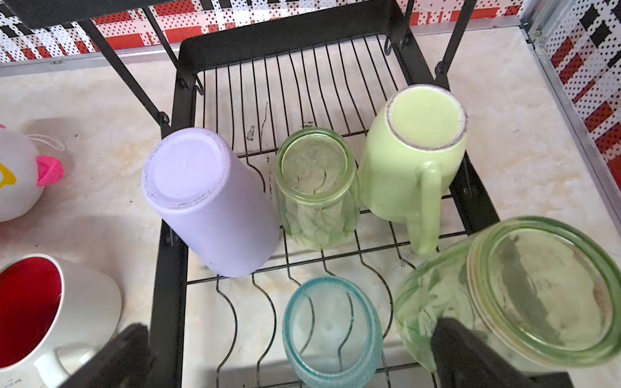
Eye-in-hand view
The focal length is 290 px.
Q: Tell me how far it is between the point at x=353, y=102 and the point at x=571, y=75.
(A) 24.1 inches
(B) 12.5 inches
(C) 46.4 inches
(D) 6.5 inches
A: (B)
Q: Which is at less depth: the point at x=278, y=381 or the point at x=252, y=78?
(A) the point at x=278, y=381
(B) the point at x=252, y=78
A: (A)
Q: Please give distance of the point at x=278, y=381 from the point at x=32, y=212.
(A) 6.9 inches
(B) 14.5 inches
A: (B)
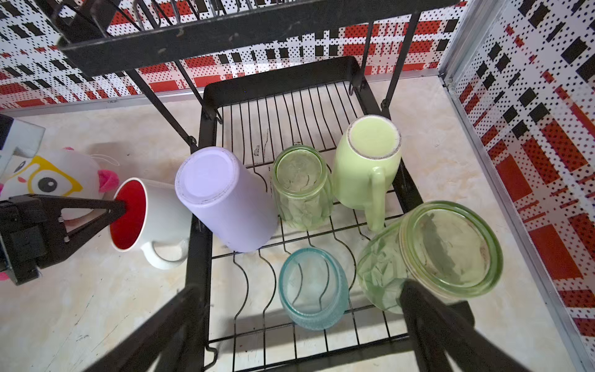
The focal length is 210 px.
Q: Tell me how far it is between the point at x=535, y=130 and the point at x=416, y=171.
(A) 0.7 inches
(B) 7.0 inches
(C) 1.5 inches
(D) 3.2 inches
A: (B)
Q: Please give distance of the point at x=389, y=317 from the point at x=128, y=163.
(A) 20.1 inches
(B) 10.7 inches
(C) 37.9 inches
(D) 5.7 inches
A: (A)
